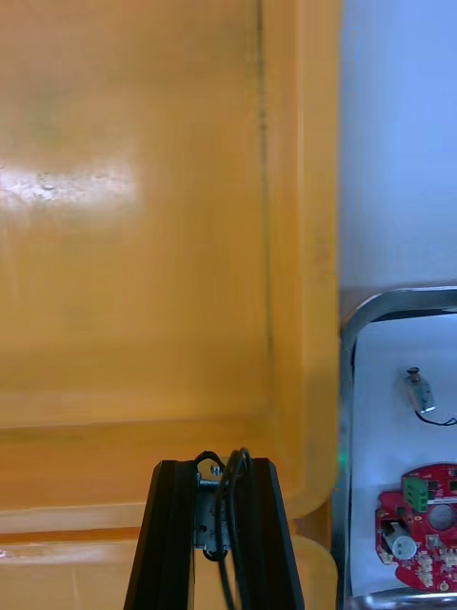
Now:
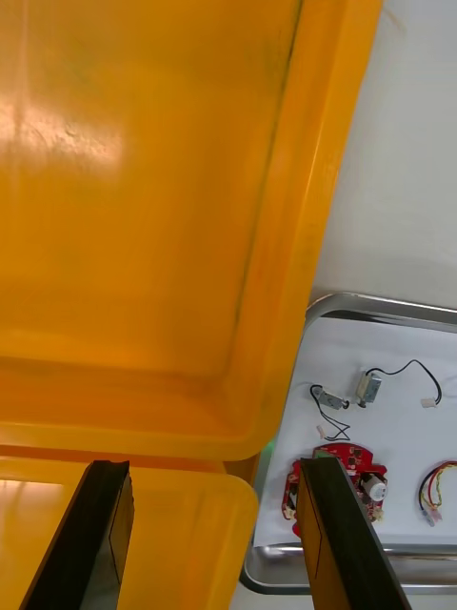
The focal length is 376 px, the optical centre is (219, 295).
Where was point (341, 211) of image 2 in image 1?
[369, 191]
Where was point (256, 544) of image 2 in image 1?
[355, 594]
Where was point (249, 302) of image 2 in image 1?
[279, 324]
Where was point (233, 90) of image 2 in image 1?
[204, 89]
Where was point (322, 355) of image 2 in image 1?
[385, 366]
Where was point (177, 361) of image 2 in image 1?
[216, 402]
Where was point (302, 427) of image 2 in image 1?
[380, 453]
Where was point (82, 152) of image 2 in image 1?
[62, 204]
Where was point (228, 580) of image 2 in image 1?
out of view
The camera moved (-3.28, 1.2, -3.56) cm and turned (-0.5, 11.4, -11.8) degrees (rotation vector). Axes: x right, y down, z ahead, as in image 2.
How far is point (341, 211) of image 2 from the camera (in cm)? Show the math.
Match in image 1: (369, 191)
Lens distortion: small
With the camera's turn undone = (369, 191) rotated by (0.5, -11.4, 11.8) degrees = (305, 217)
Shift in x = 305 − 341 = -36 px
Pixels from centre = 305 − 219 = 86 px
Depth = (focal length × move right − pixels from centre × move ahead) ÷ shift = (376 × (-3.28) − 86 × (-3.56)) ÷ (-36) = (-1233.28 − (-306.16)) ÷ (-36) = -927.12 ÷ (-36) = 25.8 cm
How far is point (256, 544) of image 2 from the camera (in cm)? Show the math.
Match in image 1: (355, 594)
Lens distortion: small
With the camera's turn undone = (355, 594) rotated by (0.5, -11.4, 11.8) degrees = (215, 592)
Shift in y = 592 − 544 = 48 px
Pixels from centre = 592 − 295 = 297 px
Depth = (focal length × move down − pixels from centre × move ahead) ÷ shift = (376 × 1.2 − 297 × (-3.56)) ÷ 48 = (451.2 − (-1057.32)) ÷ 48 = 1508.52 ÷ 48 = 31.4 cm
